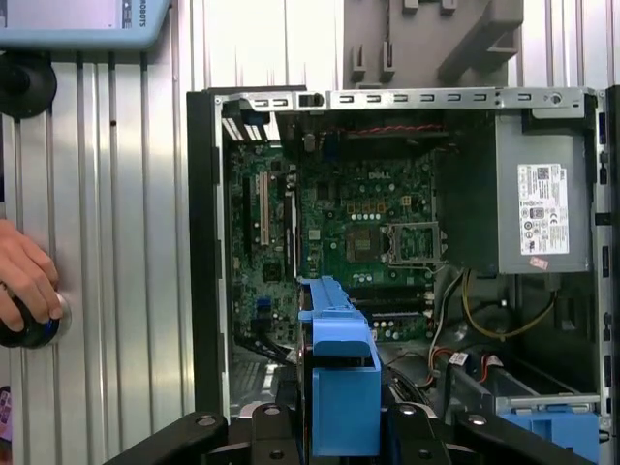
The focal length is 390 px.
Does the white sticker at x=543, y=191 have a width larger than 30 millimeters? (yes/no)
Yes
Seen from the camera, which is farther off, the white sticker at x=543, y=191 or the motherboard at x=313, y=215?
motherboard
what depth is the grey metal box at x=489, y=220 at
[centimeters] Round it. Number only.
34
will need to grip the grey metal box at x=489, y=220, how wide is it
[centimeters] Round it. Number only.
15
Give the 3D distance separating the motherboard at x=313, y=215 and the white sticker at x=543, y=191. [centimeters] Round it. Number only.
24
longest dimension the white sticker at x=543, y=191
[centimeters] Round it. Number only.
8
